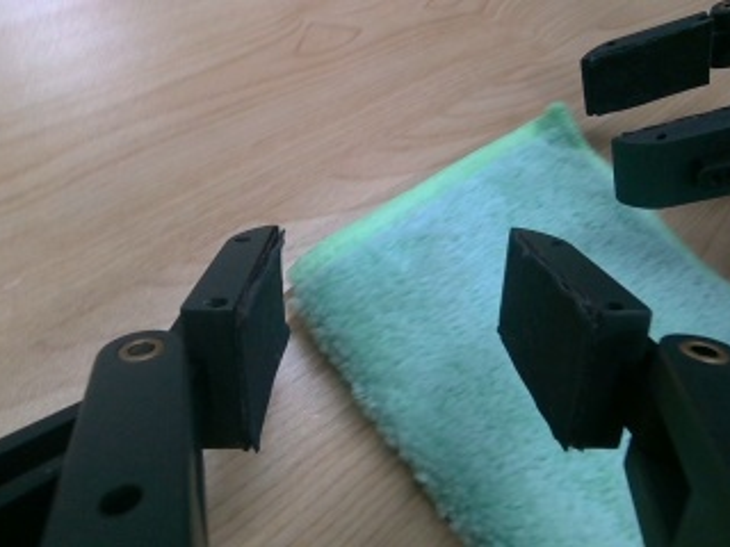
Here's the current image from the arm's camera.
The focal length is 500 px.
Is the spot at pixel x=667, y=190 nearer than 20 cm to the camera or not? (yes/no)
yes
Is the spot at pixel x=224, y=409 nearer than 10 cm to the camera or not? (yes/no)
yes
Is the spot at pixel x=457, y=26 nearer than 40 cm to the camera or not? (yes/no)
yes
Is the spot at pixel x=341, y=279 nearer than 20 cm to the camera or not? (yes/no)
yes
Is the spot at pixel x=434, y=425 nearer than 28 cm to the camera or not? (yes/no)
yes
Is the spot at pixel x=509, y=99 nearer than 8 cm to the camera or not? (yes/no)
no
